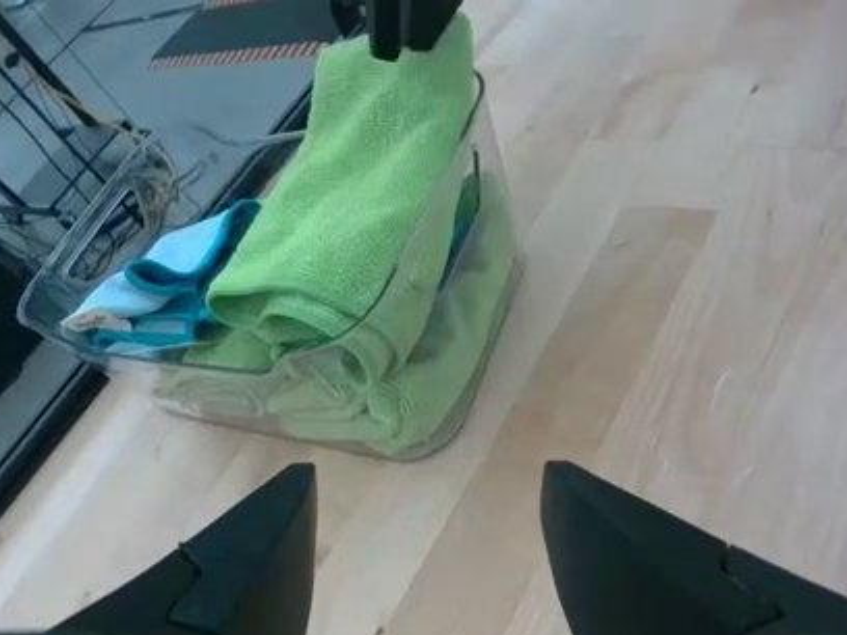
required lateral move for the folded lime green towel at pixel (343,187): left
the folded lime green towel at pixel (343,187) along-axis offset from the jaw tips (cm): 23.0
